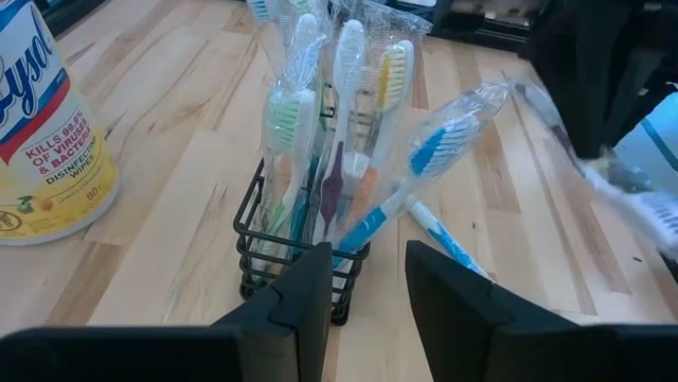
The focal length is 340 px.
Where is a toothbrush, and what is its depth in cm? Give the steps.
Pixel: (396, 77)
Endpoints: (365, 215), (403, 41)
Apparent size = sqrt((403 - 365)**2 + (215 - 41)**2) = 178 px
True size ~ 8.4 cm
Distance from the camera = focal length * true size / apparent size = 340 * 8.4 / 178 = 16.0 cm
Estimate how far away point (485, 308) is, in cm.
6.4
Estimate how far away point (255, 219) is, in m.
0.21
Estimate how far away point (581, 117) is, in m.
0.19
